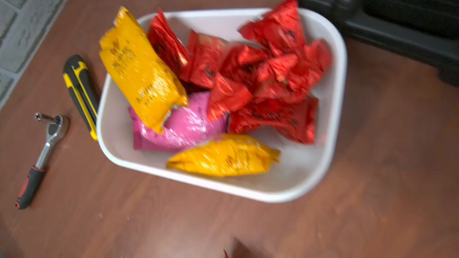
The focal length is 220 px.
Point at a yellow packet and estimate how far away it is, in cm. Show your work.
Pixel: (150, 87)
Opposite edges: (110, 29), (169, 113)
Span in the image = √((169 - 110)² + (113 - 29)²) = 103 px
Actual span ≈ 10.2 cm
Distance = focal length × actual span / span in the image = 220 × 10.2 / 103 = 21.8 cm
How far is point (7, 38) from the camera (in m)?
0.423
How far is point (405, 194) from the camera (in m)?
0.207
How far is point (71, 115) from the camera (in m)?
0.349
